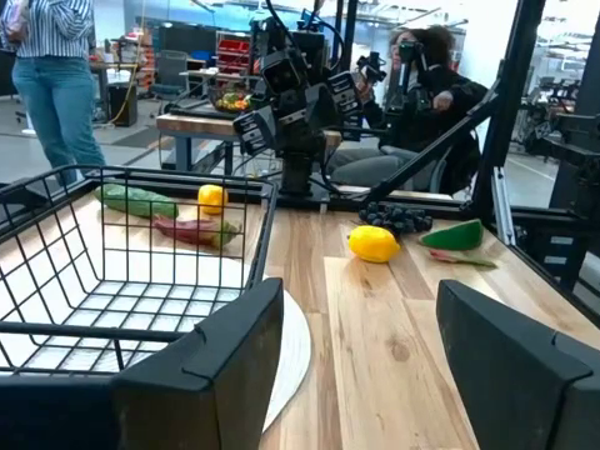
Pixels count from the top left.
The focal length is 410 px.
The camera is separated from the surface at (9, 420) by 36 mm.
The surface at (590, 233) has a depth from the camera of 757 mm.
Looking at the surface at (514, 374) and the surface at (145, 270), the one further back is the surface at (145, 270).
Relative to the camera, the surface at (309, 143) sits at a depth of 714 mm.
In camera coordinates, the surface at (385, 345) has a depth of 394 mm.
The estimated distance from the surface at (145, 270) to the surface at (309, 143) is 357 mm.
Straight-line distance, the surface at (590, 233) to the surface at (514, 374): 876 mm.
